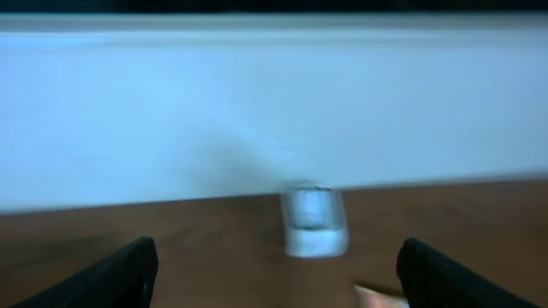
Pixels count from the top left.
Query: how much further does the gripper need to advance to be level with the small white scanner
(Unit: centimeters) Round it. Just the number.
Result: 36
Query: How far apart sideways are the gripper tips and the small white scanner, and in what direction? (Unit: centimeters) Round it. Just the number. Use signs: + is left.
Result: -7
